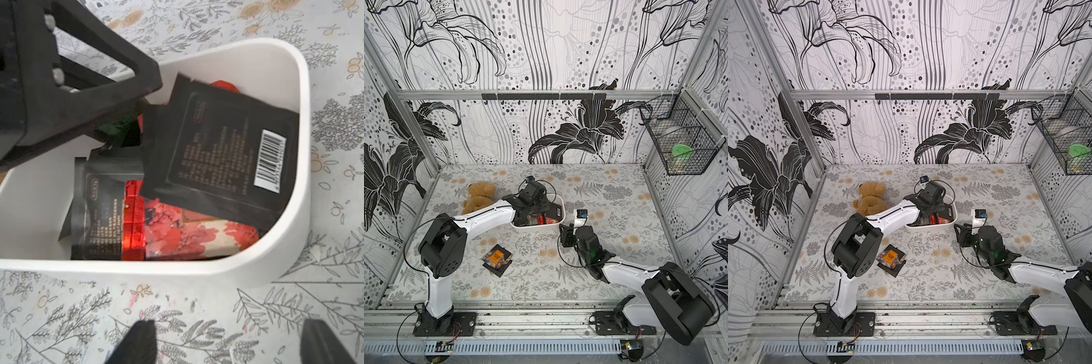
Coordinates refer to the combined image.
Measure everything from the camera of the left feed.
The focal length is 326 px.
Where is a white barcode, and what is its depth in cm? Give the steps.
Pixel: (271, 161)
Opposite edges: (266, 189), (275, 132)
Size in the image = √((275 - 266)² + (189 - 132)²) = 58 px
Real size ≈ 3.3 cm
Distance from the camera = focal length · real size / size in the image = 326 · 3.3 / 58 = 18.5 cm
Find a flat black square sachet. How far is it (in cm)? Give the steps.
Pixel: (211, 163)
Opposite edges: (198, 212), (237, 92)
Size in the image = √((237 - 198)² + (212 - 92)²) = 126 px
Real size ≈ 7.4 cm
Distance from the camera = focal length · real size / size in the image = 326 · 7.4 / 126 = 19.1 cm
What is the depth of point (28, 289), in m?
0.277
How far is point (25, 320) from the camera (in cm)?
26.0
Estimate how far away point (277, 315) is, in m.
0.191
